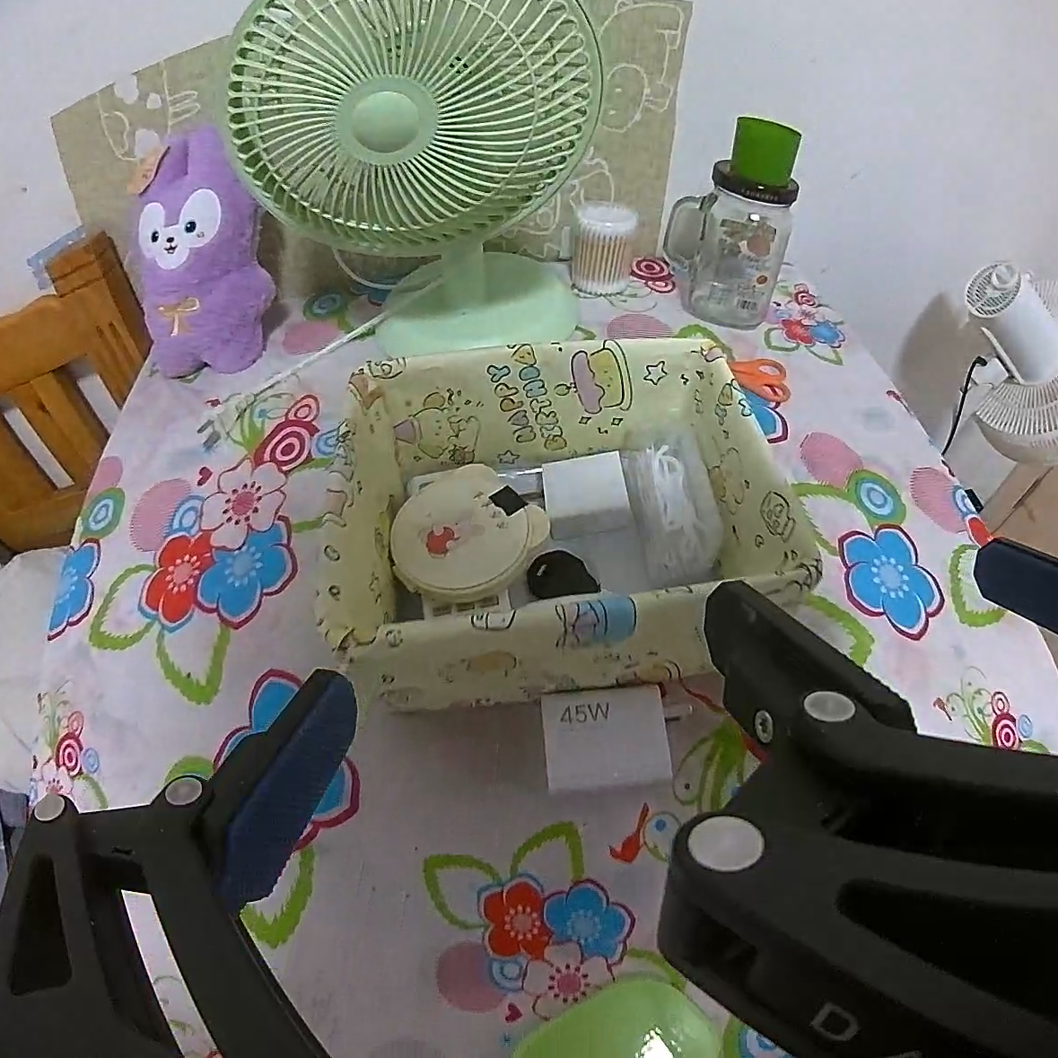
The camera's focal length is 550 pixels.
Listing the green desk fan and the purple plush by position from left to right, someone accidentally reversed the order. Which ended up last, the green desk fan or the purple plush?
the purple plush
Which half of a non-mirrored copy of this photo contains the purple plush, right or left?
left
